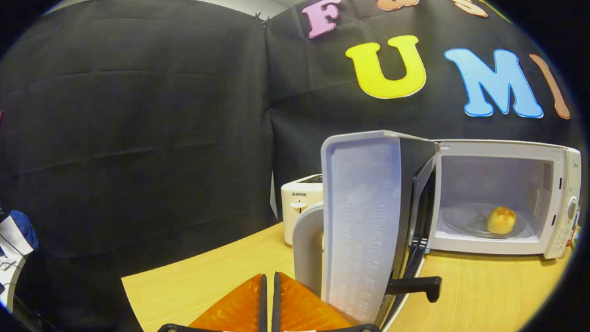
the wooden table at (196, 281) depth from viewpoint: 25.8cm
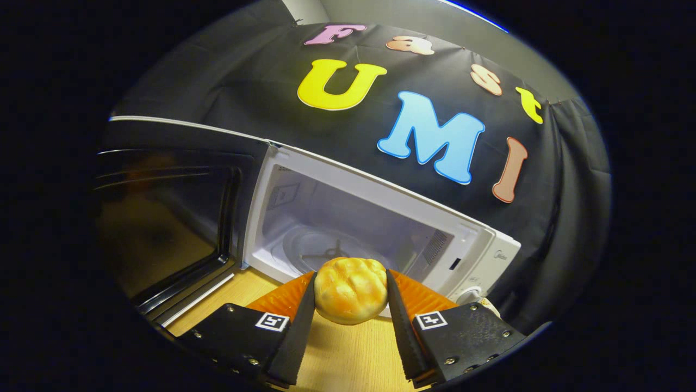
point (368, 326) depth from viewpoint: 22.4cm
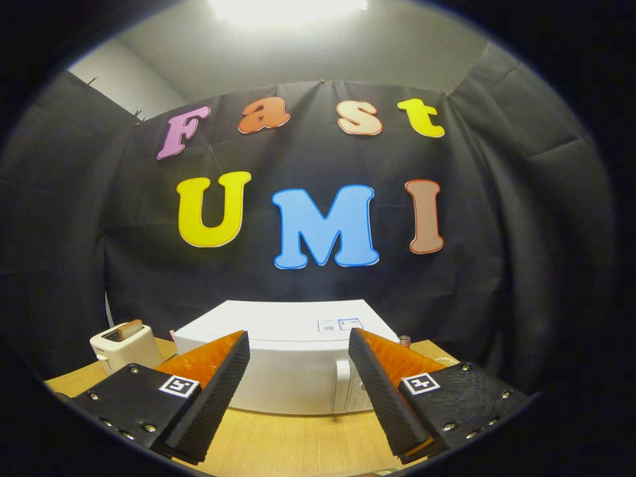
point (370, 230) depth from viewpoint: 66.1cm
